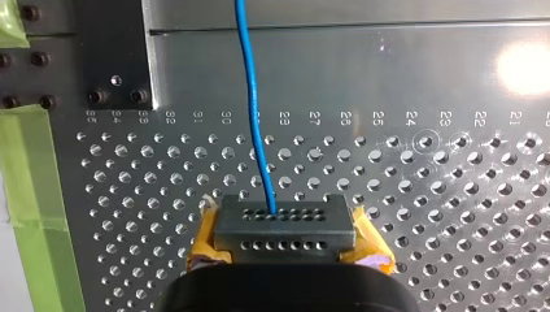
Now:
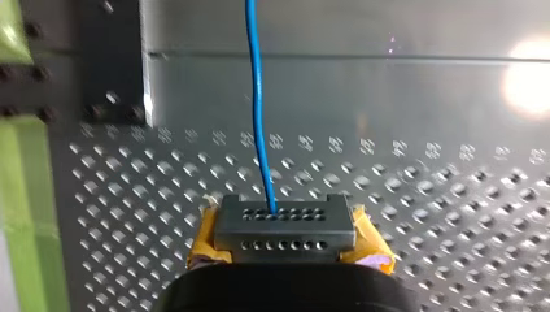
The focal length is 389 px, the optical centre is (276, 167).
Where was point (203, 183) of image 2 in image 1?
[214, 167]
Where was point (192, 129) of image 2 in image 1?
[199, 111]
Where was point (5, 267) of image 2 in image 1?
[15, 262]
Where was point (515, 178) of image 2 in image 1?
[530, 143]
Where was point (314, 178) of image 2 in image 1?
[326, 154]
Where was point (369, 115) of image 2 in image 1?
[379, 86]
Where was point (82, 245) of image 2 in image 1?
[95, 237]
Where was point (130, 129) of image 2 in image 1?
[136, 113]
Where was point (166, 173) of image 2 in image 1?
[175, 157]
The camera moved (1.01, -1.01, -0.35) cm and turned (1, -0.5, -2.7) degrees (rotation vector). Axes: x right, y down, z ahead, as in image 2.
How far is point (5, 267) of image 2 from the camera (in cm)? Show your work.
Match in image 1: (15, 262)
Lens distortion: small
Without the rotation = (15, 262) rotated by (-1, 0.5, 2.7) degrees = (15, 256)
Disparity in y = 256 - 267 = -11 px
Pixels from centre = 256 - 167 = 89 px
Depth = (focal length * move down - pixels from centre * move ahead) / disparity = (389 * (-1.01) - 89 * (-0.35)) / (-11) = (-392.89 - (-31.15)) / (-11) = -361.74 / (-11) = 32.9 cm
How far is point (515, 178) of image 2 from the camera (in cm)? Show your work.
Match in image 1: (530, 143)
Lens distortion: small
Without the rotation = (530, 143) rotated by (-1, 0.5, 2.7) degrees = (535, 162)
Disparity in x = 535 - 515 = 20 px
Pixels from centre = 535 - 276 = 259 px
Depth = (focal length * move right - pixels from centre * move ahead) / disparity = (389 * 1.01 - 259 * (-0.35)) / 20 = (392.89 - (-90.65)) / 20 = 483.54 / 20 = 24.2 cm
